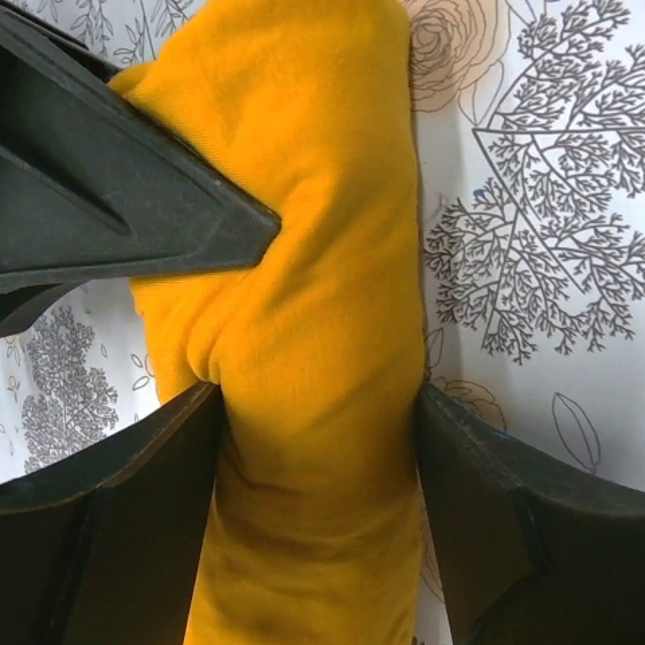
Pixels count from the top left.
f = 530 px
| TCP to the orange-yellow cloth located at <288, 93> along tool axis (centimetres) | 3 |
